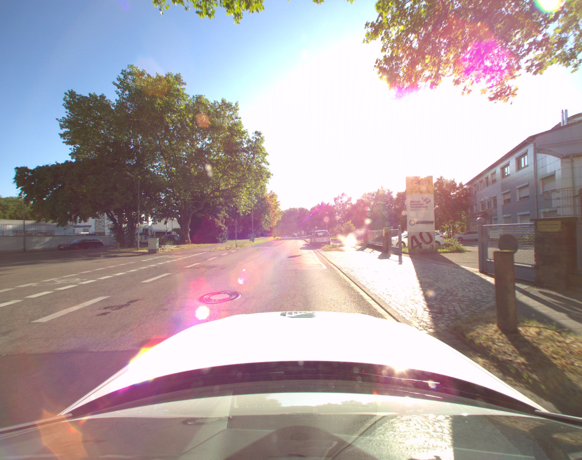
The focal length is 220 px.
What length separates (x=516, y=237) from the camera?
6007mm

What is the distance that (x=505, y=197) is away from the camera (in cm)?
2855

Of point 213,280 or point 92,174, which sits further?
point 92,174

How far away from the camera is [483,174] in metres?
35.4

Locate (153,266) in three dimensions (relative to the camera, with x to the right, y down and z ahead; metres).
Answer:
(-6.72, 1.78, 10.32)

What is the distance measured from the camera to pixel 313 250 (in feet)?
61.3

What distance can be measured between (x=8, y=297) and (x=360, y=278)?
9421 millimetres

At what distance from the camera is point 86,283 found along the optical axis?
705 centimetres

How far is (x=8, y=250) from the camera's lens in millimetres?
23624

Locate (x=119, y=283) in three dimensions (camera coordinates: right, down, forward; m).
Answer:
(-5.58, 1.71, 6.92)

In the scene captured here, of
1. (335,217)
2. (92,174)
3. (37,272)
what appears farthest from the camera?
(335,217)

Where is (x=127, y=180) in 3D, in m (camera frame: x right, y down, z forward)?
(-15.35, -4.40, 19.99)

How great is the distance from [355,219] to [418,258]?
4193 cm

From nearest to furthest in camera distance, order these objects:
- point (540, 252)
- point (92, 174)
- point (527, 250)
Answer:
point (540, 252)
point (527, 250)
point (92, 174)

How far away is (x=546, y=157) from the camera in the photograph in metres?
19.9

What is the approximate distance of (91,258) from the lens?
15.8 meters

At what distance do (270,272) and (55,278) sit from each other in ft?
26.1

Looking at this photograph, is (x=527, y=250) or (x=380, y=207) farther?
(x=380, y=207)

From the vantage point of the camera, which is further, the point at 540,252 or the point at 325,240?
the point at 325,240

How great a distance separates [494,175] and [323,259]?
35.2 metres

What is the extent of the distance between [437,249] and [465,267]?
6355 mm

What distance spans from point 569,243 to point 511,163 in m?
30.6

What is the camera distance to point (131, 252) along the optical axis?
63.5 feet
